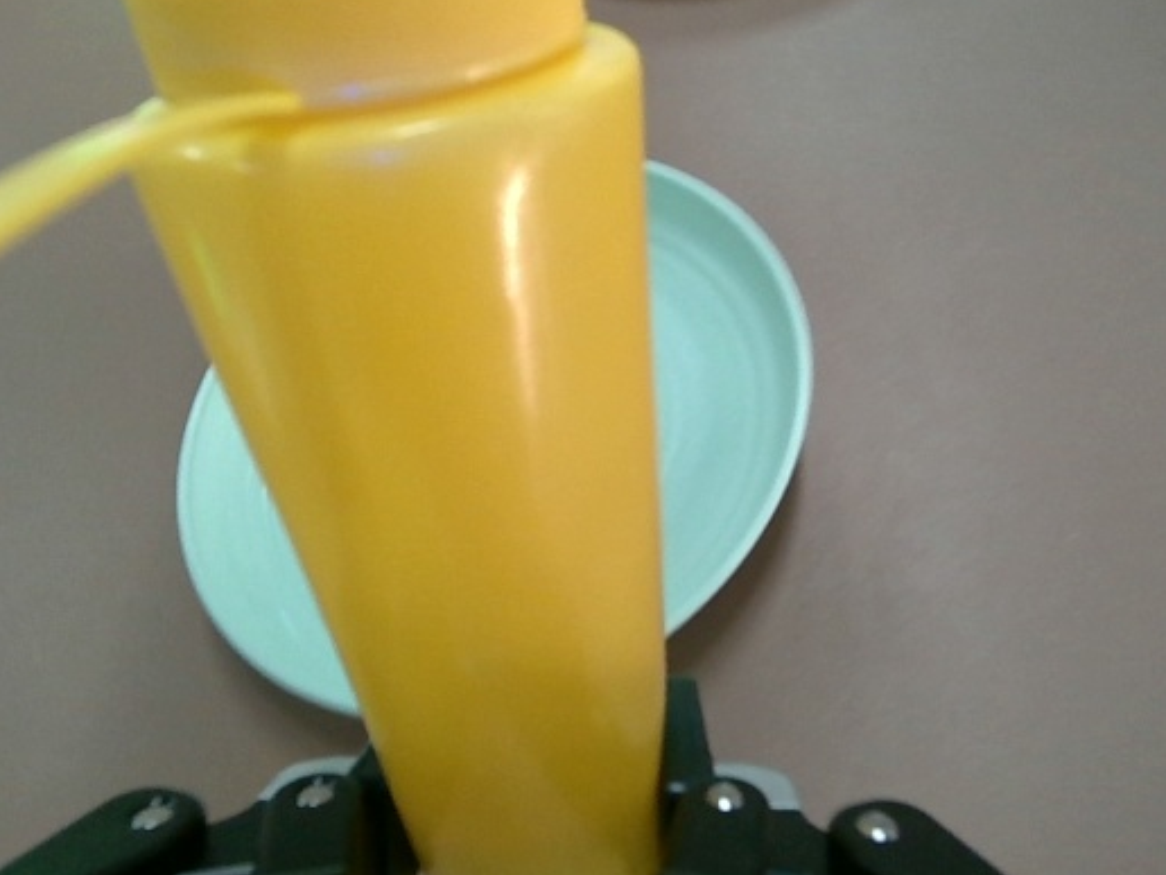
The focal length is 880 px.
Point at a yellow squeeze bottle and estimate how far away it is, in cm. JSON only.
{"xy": [407, 258], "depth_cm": 6.3}
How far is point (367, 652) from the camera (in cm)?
8.6
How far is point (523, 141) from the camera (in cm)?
6.3
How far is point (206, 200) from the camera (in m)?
0.06
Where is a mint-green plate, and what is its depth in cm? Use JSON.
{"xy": [733, 335], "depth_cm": 27.2}
